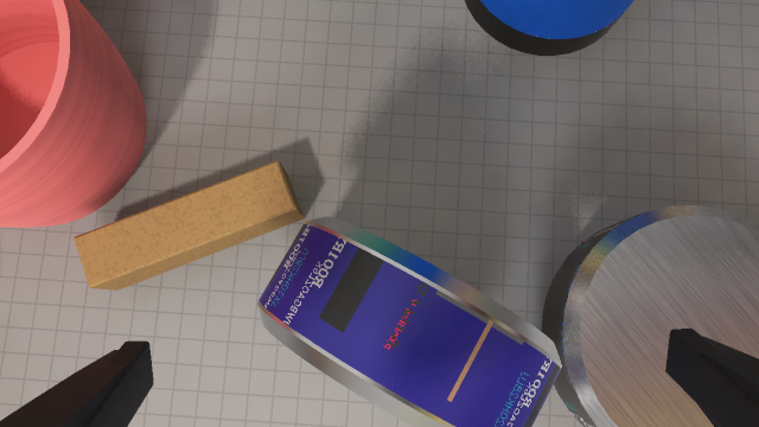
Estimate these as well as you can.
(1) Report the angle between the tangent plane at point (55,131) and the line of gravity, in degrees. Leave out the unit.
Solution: 0
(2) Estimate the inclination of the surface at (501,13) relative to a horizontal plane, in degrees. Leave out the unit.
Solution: 90
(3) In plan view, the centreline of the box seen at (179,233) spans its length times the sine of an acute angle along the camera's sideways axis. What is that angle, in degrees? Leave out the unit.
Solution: 70
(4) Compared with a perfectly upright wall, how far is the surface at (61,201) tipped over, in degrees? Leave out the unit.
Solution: 4
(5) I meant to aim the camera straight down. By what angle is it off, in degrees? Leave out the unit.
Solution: 9
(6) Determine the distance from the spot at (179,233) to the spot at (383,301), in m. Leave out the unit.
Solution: 0.09
